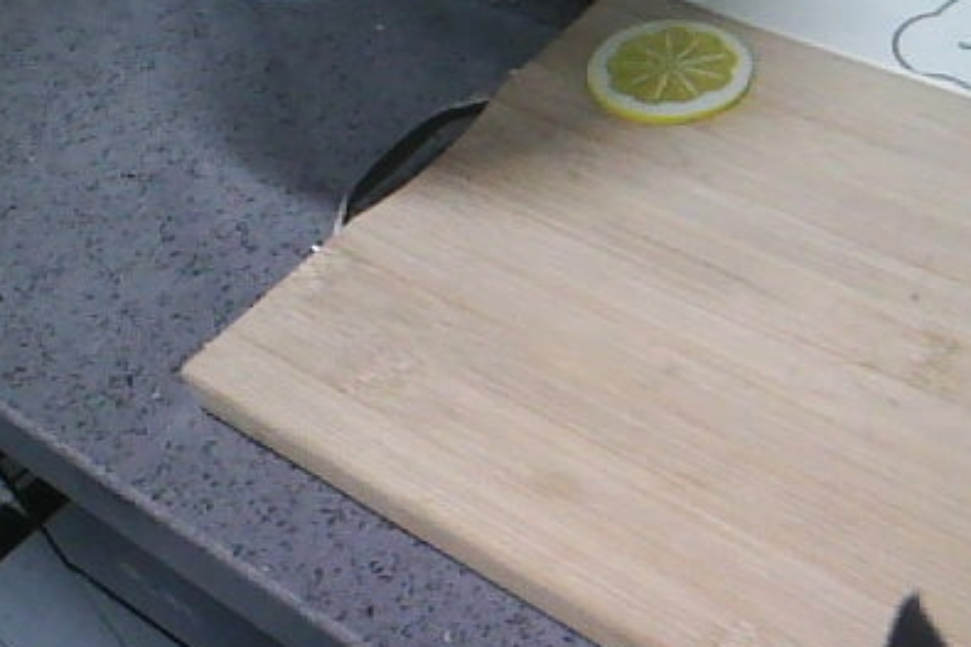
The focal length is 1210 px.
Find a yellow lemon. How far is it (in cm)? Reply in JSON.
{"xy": [669, 70], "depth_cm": 43.5}
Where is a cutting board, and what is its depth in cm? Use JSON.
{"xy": [809, 357], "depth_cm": 35.1}
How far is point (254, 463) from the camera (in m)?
0.358
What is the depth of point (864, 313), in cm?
36.1
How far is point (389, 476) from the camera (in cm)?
33.6
